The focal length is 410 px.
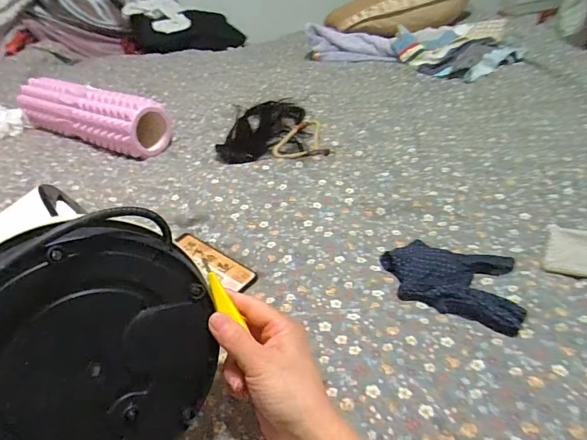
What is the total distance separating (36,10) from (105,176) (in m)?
1.88

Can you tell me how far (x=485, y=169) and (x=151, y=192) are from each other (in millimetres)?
569

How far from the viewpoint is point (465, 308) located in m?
0.45

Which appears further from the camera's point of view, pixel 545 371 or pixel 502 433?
pixel 545 371

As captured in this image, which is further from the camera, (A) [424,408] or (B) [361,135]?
(B) [361,135]

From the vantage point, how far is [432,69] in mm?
1036

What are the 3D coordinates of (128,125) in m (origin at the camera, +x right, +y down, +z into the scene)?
(-0.342, -0.197, 0.856)

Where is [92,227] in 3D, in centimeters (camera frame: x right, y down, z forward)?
(-13.7, 0.5, 28.0)

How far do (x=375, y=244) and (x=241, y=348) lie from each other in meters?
0.29

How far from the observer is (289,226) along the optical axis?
23.74 inches

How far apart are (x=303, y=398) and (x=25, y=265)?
20.8 cm

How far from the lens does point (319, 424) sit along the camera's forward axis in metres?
0.29

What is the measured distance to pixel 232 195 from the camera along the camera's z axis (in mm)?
688

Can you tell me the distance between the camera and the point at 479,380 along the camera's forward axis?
0.39 metres

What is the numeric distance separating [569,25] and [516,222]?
1710mm

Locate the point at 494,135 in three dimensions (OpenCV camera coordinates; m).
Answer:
(0.367, -0.154, 0.751)

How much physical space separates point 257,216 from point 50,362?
1.258 feet

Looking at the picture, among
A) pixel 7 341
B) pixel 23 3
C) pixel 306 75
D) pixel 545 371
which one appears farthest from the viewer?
pixel 23 3

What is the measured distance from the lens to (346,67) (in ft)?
3.82

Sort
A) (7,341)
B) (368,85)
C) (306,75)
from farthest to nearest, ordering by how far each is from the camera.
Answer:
(306,75)
(368,85)
(7,341)

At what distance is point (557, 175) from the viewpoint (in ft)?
2.02

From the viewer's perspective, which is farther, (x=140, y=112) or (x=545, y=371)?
(x=140, y=112)

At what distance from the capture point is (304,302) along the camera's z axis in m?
0.49
